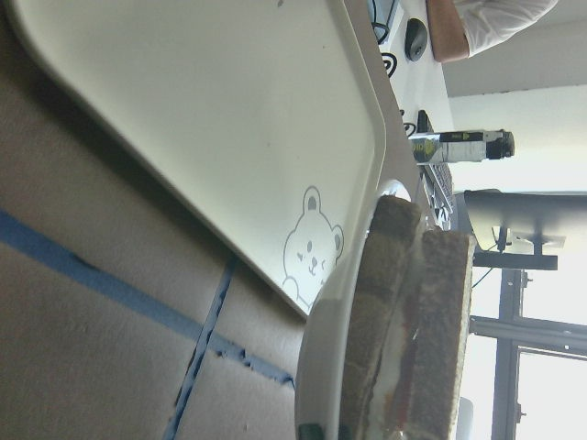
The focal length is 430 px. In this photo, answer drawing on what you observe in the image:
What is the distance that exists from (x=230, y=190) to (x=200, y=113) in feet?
0.161

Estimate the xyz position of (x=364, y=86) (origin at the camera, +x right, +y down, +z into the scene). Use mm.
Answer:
(73, -140, 439)

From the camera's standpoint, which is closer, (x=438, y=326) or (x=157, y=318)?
(x=438, y=326)

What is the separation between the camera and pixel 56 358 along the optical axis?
17.0cm

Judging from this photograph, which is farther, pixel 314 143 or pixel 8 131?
pixel 314 143

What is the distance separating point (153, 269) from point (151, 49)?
0.355 feet

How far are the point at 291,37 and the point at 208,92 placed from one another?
0.359 ft

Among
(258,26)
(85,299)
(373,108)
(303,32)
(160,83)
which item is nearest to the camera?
(85,299)

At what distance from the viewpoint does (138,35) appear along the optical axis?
0.200 metres

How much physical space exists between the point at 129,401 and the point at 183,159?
122 mm

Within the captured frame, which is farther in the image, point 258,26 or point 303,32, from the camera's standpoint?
point 303,32

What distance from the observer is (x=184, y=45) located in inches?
8.89

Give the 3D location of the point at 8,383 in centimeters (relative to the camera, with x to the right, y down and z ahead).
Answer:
(-10.4, 5.9, 15.5)

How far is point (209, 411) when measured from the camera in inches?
9.81

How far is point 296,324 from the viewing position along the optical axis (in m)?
0.330

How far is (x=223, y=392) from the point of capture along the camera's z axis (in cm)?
26.0

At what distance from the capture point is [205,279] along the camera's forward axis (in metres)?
0.245

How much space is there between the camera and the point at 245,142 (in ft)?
0.894

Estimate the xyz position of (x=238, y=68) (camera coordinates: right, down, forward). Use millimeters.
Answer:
(-35, -96, 265)

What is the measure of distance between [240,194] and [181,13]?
0.347ft

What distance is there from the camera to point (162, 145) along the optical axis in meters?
0.214

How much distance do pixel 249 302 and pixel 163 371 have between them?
0.248ft

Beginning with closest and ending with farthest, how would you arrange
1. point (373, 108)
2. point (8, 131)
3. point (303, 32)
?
point (8, 131)
point (303, 32)
point (373, 108)
